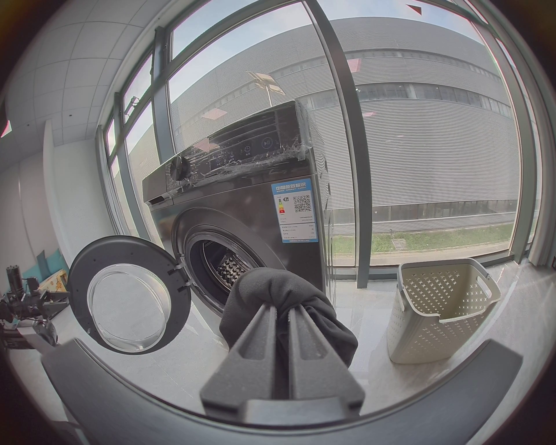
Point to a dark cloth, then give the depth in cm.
column 271, row 289, 8.4 cm

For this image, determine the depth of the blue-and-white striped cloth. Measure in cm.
The camera can't see the blue-and-white striped cloth from here.

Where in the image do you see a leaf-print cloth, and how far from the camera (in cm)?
I can't find the leaf-print cloth in this picture.

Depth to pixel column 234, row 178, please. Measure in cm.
26.6 cm

